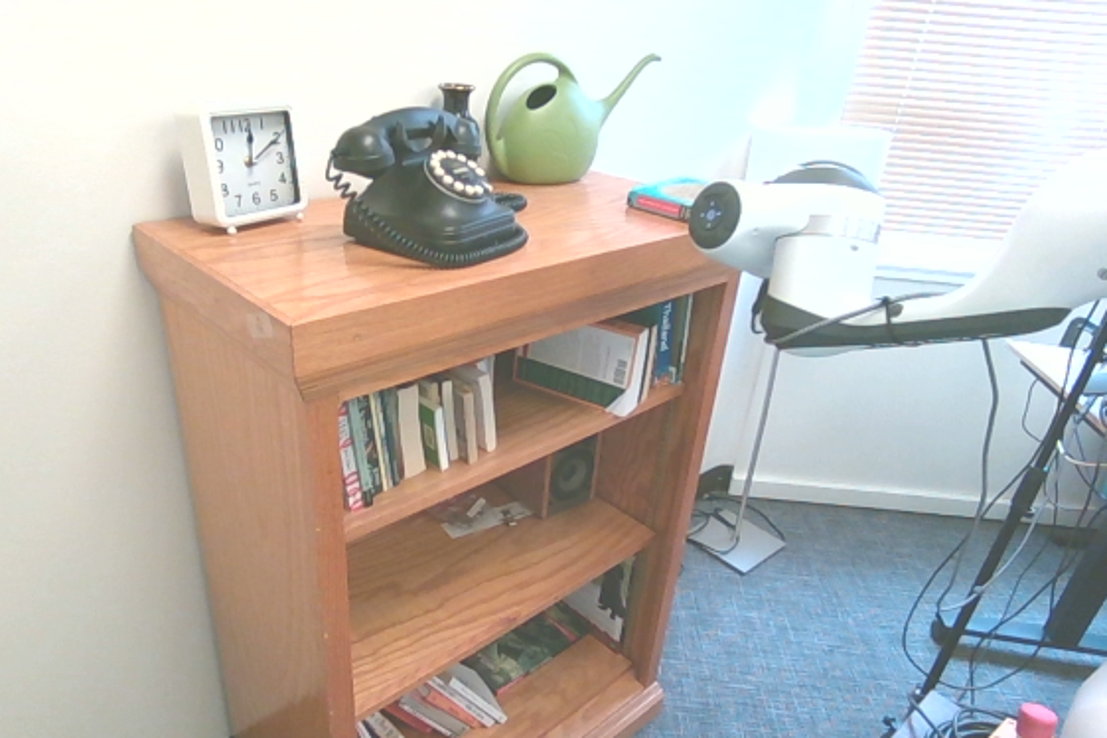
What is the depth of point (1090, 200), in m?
0.576
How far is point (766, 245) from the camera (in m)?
0.807
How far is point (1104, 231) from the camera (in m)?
0.571
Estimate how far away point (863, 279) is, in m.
0.751
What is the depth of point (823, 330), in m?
0.749
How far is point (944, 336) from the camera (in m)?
0.684
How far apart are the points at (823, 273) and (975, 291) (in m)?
0.131
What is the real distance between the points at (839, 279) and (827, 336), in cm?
5.4
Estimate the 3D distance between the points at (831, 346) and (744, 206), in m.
0.158
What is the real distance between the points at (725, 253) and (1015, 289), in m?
0.253
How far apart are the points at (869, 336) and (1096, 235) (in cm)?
18.4
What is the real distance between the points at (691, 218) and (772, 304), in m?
0.122
